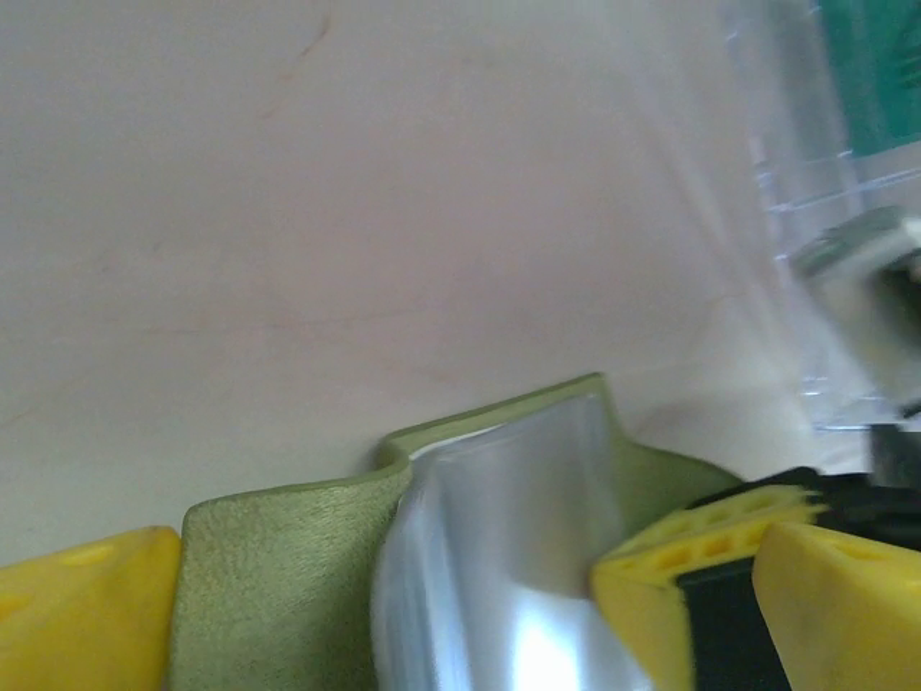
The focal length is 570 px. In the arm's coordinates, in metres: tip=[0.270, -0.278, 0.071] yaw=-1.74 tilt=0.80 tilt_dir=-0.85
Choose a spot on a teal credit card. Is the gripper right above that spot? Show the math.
Teal credit card: pixel (871, 35)
Spot straight below the gripper: (364, 518)
Error right in the image ≈ 0.199 m
Error up in the image ≈ 0.175 m
Image right, in the arm's axes = (cos(yaw), sin(yaw)) = (cos(-1.74), sin(-1.74)) = (-0.168, -0.986)
Image up, in the arm's axes = (-sin(yaw), cos(yaw)) = (0.986, -0.168)
Move = error right × image right + error up × image up = 0.199 × (-0.168, -0.986) + 0.175 × (0.986, -0.168) = (0.139, -0.226) m
Goal = tip + move = (0.270, -0.278) + (0.139, -0.226) = (0.409, -0.504) m
Length of the move = √(0.139² + (-0.226)²) = 0.265 m
Lined up (within 0.02 m)? 0.265 ≥ 0.02, so no
